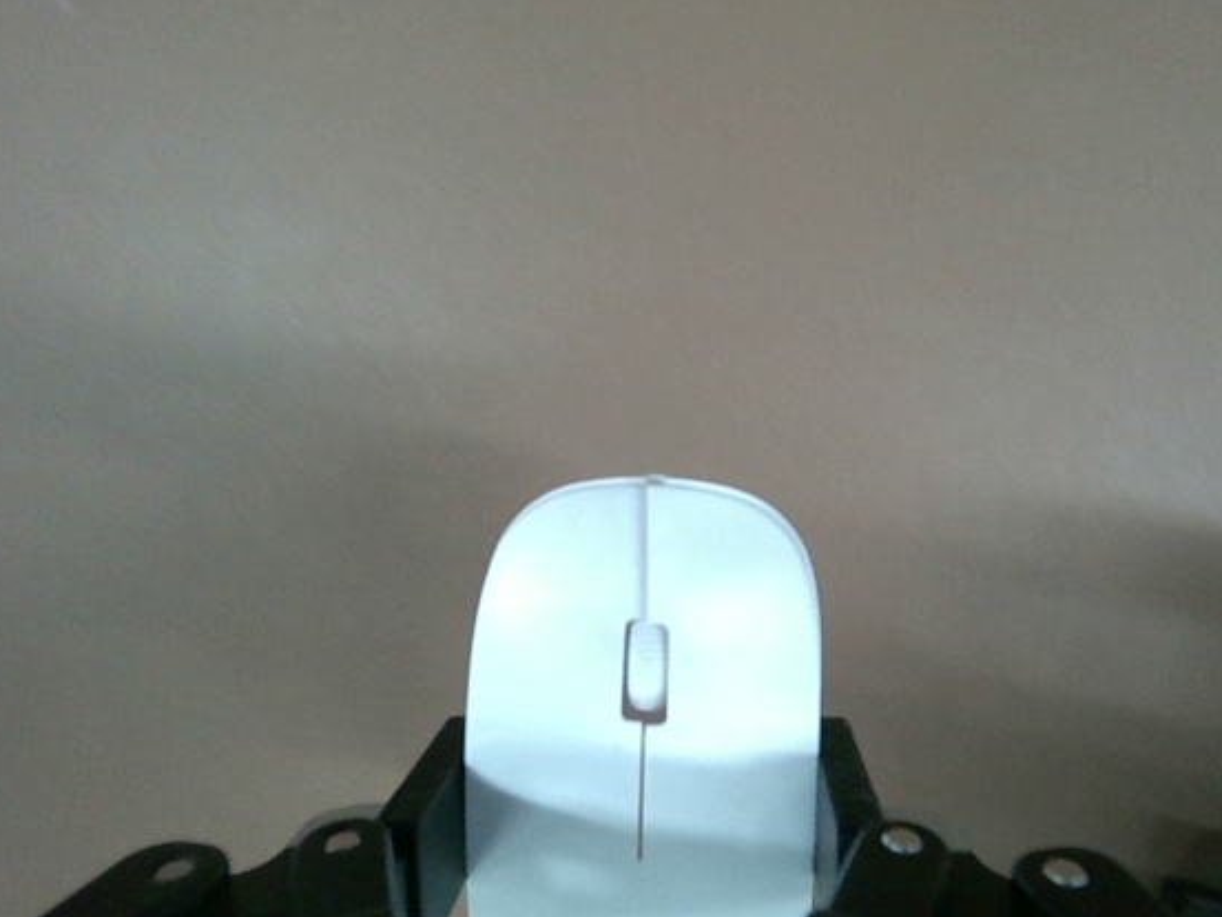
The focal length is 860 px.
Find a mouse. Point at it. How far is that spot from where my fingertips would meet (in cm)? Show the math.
Where the fingertips would meet: pixel (646, 790), depth: about 16.4 cm
Mouse: pixel (645, 667), depth: about 13.2 cm
Forward = object depth - fingertip depth = 13.2 - 16.4 = -3.2 cm
Right of the fingertips: about 0.2 cm
Down from the fingertips: about -3.1 cm
Straight-line distance = sqrt(forward^2 + right^2 + down^2) = sqrt((-3.2)^2 + 0.2^2 + (-3.1)^2) = 4.5 cm
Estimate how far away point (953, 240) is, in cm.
27.3
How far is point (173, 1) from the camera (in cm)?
26.9
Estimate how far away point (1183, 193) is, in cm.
27.1
